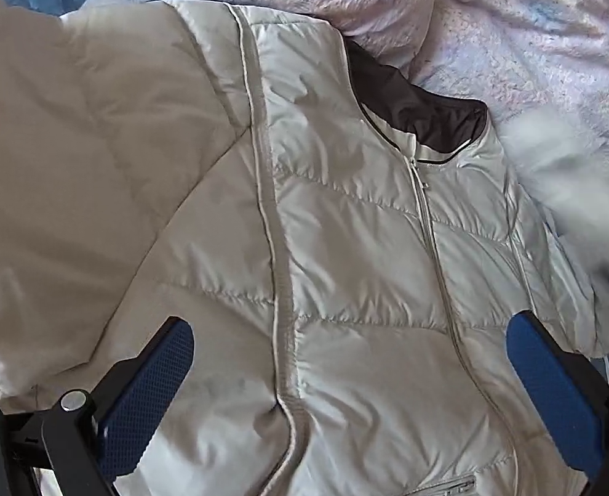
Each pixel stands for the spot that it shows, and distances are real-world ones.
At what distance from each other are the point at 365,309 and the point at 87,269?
14.5 centimetres

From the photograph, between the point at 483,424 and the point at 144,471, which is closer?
the point at 144,471

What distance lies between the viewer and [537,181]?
1.495ft

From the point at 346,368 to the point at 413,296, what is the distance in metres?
0.089

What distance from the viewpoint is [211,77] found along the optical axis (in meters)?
0.219

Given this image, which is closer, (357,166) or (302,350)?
(302,350)

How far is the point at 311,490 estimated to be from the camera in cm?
14.1

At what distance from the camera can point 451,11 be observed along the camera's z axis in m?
0.316

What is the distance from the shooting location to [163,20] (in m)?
0.202

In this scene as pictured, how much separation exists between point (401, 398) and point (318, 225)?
0.107 m

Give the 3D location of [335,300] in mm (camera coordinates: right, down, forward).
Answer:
(16, 28, 202)

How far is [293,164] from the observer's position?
0.763 feet

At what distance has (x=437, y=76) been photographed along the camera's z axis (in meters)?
0.353

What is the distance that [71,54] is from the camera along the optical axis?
0.164 meters

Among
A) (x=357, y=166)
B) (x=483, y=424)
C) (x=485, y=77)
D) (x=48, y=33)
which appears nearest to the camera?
(x=48, y=33)

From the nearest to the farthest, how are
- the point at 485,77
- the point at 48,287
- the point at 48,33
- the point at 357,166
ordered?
the point at 48,287
the point at 48,33
the point at 357,166
the point at 485,77

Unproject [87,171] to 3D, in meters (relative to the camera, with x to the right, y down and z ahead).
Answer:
(-0.097, -0.031, 0.146)

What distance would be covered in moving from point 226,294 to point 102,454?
0.108 metres

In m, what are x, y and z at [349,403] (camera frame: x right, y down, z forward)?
(0.019, 0.073, 0.166)

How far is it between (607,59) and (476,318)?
372 mm

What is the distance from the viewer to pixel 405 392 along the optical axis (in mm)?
180

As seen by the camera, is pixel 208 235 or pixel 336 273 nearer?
pixel 208 235

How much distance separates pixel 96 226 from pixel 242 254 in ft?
0.234
